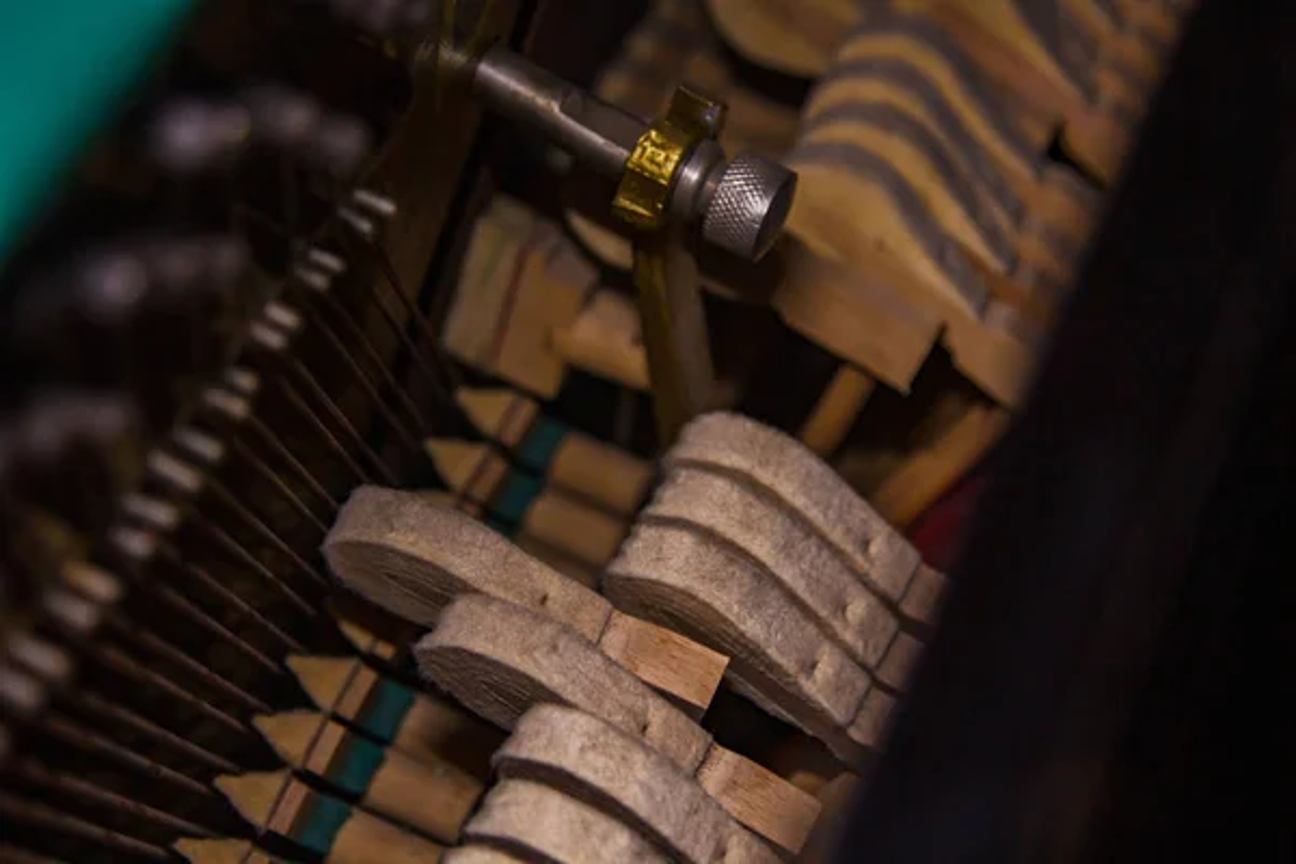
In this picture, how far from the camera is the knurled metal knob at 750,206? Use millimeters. Roughly 302 millimeters
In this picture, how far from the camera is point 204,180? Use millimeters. Roughly 256 millimeters
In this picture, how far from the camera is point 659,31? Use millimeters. Roughly 415 millimeters
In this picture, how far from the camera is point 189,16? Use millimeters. Roughly 251 millimeters
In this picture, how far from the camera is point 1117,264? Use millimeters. Roughly 270 millimeters
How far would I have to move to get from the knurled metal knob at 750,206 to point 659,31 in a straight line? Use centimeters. Roughly 12.2 centimeters
